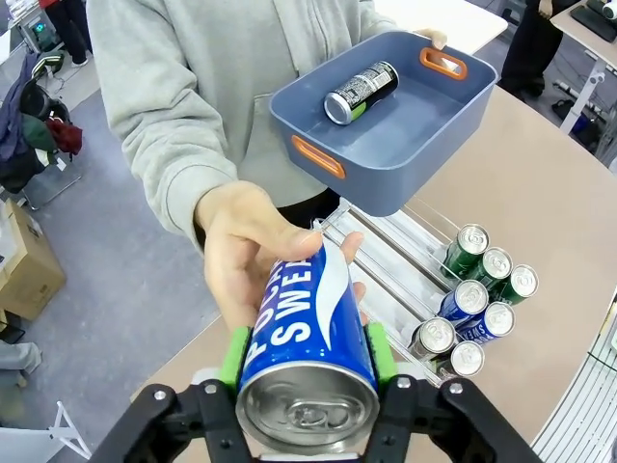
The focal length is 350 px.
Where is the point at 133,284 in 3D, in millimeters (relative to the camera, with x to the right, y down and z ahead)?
(-910, 258, 1611)

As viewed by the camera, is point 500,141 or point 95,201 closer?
point 500,141

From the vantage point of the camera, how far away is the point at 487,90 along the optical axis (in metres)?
0.377

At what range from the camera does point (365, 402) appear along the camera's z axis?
10.2 centimetres

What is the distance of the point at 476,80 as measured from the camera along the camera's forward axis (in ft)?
1.420

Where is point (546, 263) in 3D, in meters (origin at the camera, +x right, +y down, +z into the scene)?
(0.488, 0.062, 0.603)

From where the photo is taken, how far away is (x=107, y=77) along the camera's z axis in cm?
36.1

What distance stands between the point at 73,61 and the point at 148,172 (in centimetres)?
344.5

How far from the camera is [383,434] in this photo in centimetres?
7.9

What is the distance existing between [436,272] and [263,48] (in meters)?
0.479

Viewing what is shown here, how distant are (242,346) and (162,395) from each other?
37 millimetres

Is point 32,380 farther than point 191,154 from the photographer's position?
Yes

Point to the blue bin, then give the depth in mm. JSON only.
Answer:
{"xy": [415, 169], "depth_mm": 362}

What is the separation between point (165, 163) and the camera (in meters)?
0.340

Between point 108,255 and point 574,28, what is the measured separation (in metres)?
2.656

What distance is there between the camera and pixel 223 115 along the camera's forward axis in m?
0.476

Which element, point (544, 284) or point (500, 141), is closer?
point (544, 284)

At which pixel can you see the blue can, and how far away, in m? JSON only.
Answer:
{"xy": [307, 313], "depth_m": 0.122}

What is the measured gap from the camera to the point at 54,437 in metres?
1.057
